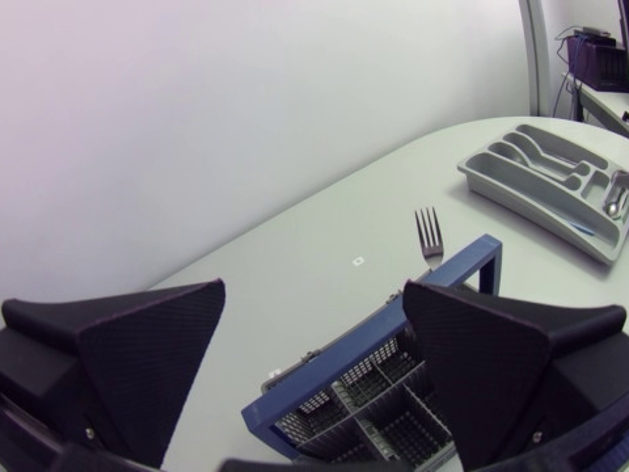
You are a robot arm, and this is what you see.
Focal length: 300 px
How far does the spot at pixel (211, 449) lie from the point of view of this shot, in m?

0.315 m

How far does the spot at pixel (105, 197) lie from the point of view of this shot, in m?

0.520 m

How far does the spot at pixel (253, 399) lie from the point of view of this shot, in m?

0.368 m

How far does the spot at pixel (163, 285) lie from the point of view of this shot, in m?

0.639 m

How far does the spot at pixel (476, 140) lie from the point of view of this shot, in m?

0.677 m

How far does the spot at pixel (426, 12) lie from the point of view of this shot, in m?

0.615 m

